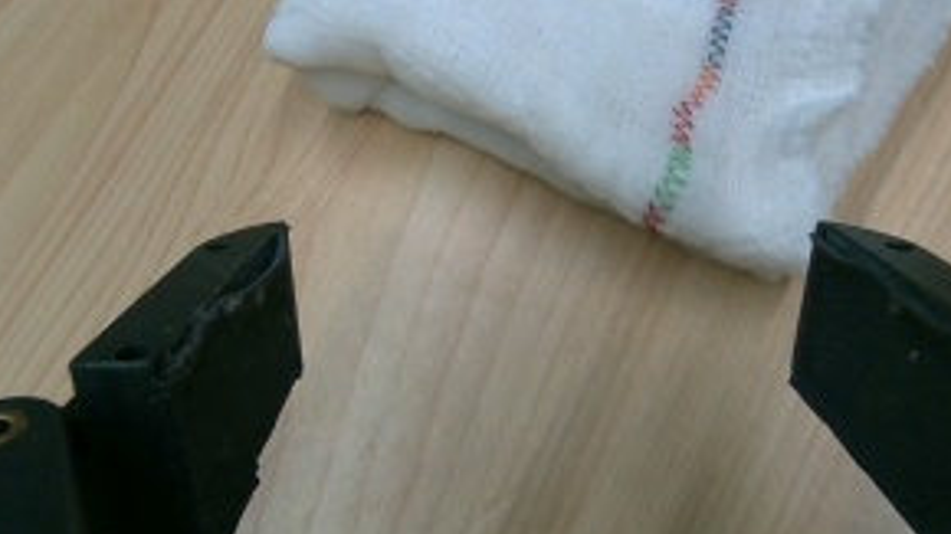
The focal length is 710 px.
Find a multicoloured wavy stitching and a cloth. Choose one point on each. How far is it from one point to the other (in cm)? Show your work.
Multicoloured wavy stitching: at (703, 90), depth ≈ 14.0 cm
Cloth: at (673, 44), depth ≈ 14.3 cm
Difference across the image ≈ 1.1 cm
Depth difference = 14.3 - 14.0 = 0.3 cm
Total distance = √(difference across the image² + depth difference²) = √(1.1² + 0.3²) = 1.1 cm
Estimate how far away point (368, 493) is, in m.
0.14
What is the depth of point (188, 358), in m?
0.07
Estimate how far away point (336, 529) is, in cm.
14.4
